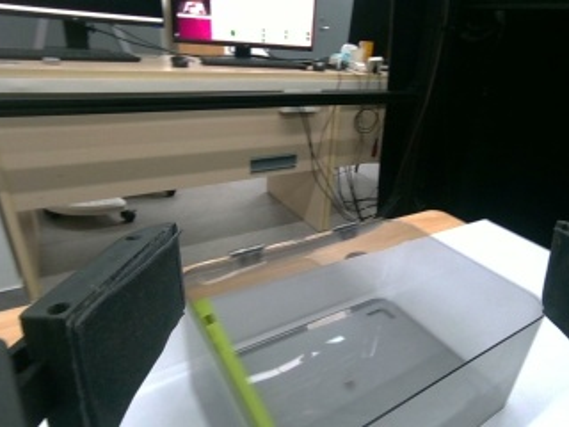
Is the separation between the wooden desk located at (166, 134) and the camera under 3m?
Yes.
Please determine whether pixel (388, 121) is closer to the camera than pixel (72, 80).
No.
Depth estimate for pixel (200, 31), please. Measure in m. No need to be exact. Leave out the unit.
1.6
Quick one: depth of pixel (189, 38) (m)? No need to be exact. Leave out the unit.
1.6
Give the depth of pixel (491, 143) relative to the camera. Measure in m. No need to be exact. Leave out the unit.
1.4
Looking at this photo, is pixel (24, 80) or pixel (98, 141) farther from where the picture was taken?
pixel (98, 141)
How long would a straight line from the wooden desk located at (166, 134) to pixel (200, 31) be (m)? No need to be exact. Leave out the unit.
0.5
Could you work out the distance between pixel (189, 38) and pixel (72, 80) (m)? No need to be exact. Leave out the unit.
0.6
